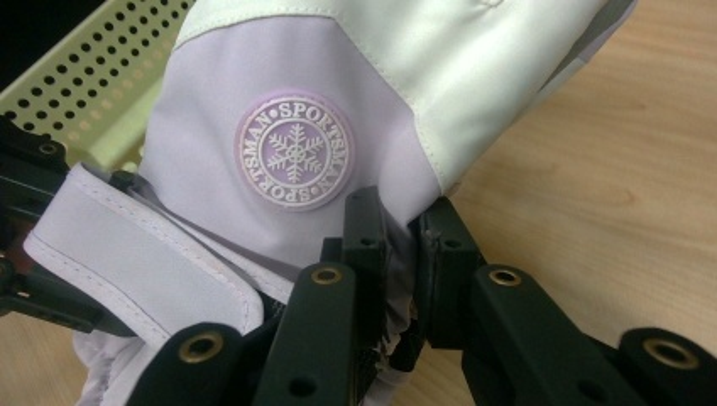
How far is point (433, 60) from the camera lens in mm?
82

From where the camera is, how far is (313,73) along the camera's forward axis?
81 millimetres

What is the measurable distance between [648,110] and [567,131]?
0.05 m

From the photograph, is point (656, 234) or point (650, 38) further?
point (650, 38)

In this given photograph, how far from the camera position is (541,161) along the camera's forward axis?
0.740 ft

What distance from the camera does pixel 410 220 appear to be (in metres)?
0.10

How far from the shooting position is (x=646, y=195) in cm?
19.7

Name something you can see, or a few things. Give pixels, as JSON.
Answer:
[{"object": "round snowflake badge", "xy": [293, 153]}]

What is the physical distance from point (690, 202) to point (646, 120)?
56 mm

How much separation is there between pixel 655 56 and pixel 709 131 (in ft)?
0.21

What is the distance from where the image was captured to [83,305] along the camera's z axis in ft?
0.34

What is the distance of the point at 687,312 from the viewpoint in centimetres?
16.8

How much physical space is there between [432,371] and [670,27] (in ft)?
0.89

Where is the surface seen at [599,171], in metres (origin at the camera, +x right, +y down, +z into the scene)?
(0.140, -0.018, 0.212)

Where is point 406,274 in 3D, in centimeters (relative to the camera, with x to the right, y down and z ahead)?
(1.3, 1.9, 9.5)

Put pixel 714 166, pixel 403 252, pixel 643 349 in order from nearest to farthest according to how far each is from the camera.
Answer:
pixel 643 349 → pixel 403 252 → pixel 714 166

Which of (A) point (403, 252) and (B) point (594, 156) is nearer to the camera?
(A) point (403, 252)

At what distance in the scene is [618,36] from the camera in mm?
253
